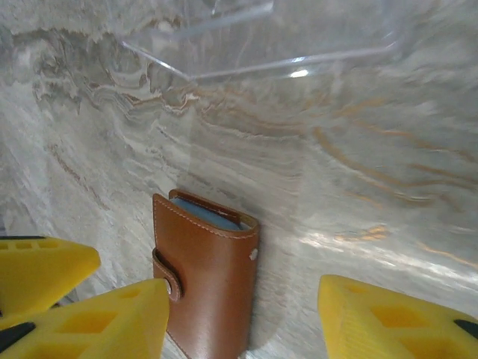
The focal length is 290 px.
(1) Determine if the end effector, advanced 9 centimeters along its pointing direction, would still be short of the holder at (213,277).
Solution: no
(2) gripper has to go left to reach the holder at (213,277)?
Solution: yes
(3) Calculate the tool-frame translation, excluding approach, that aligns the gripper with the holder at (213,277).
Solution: 1.5 centimeters to the left, then 4.4 centimeters down
